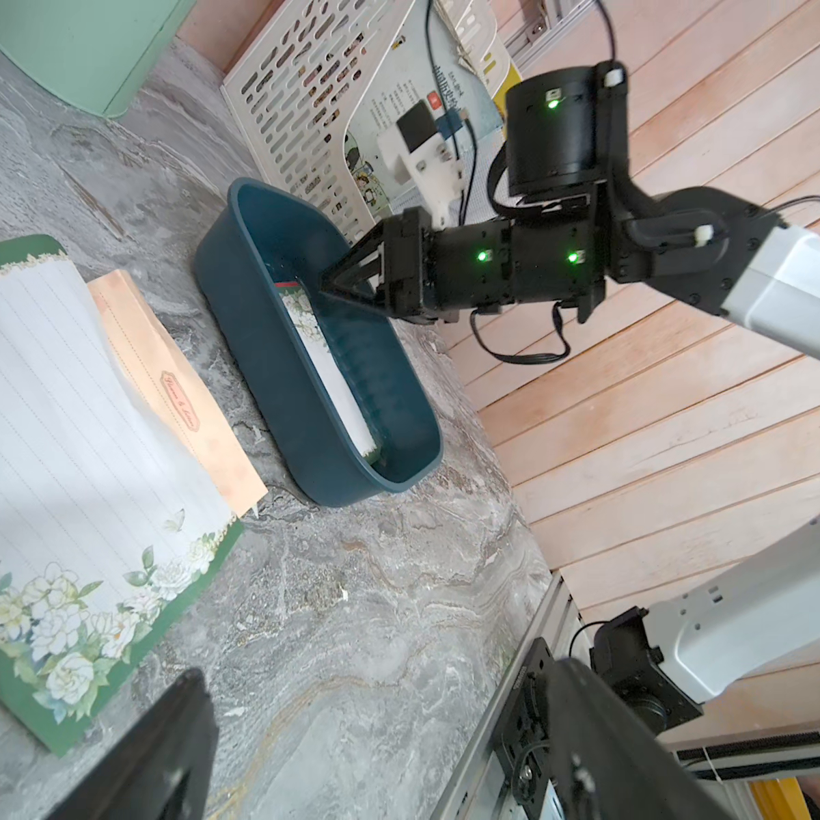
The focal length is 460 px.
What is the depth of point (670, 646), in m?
0.38
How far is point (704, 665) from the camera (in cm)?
36.7
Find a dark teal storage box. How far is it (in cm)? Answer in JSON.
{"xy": [272, 240], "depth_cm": 39.9}
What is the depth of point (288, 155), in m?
0.48
